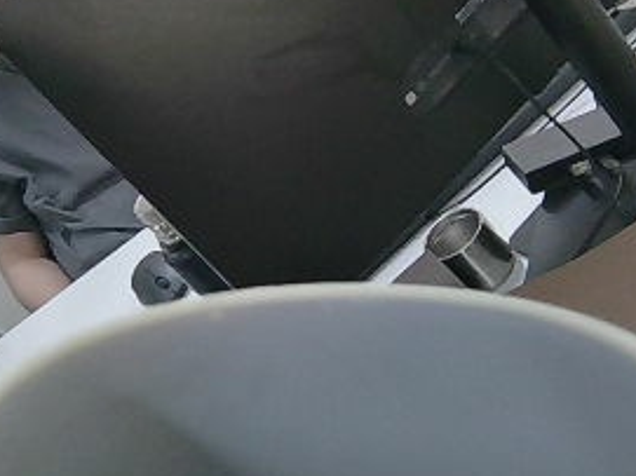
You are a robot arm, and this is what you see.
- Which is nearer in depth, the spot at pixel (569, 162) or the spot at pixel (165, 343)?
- the spot at pixel (165, 343)
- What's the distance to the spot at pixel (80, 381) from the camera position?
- 13.2 cm
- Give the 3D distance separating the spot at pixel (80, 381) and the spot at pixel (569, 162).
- 73.9 cm
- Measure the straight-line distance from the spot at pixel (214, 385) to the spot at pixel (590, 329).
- 4.8 cm
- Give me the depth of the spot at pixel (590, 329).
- 13.0 cm
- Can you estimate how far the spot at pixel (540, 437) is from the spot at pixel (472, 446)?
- 1.0 cm
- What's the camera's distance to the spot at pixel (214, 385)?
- 14.2 cm
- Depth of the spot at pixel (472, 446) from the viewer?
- 14.3 cm
